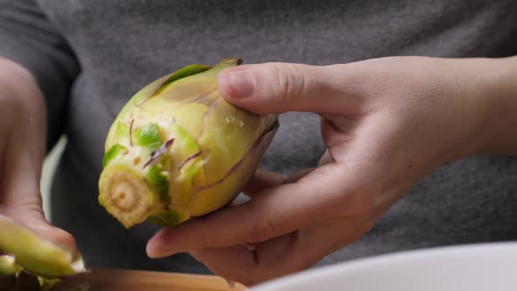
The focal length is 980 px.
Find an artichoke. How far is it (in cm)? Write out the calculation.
Pixel: (180, 149)
Opposite edges: (104, 207), (236, 107)
Apparent size = sqrt((236 - 104)^2 + (207 - 107)^2) = 166 px
Real size ≈ 8.0 cm
Distance = focal length * real size / apparent size = 980 * 8.0 / 166 = 47.2 cm
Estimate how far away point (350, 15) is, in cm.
66.6
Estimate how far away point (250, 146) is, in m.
0.49
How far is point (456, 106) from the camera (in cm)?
54.0
